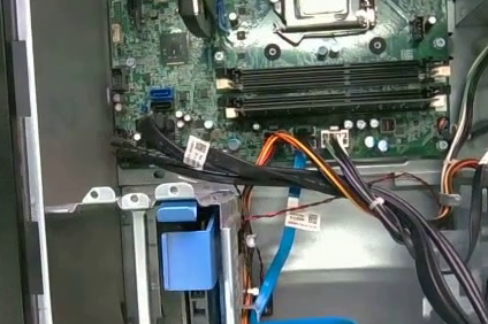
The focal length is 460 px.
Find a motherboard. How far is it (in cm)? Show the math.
Position in the image: (256, 27)
Edges: (111, 39), (448, 39)
Size in pixels = 448 - 111 = 337 px
Real size ≈ 24.5 cm
Distance = focal length · real size / size in pixels = 460 · 24.5 / 337 = 33.4 cm
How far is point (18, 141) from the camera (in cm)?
19.1
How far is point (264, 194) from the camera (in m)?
0.352
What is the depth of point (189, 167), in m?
0.280
